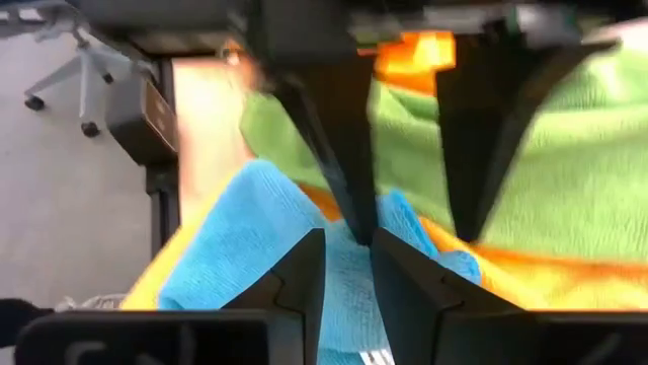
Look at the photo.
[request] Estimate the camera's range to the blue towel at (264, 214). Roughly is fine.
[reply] 179 mm.
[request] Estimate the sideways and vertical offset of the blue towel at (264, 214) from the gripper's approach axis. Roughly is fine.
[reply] Left: 41 mm, then down: 22 mm.
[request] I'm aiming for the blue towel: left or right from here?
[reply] Left.
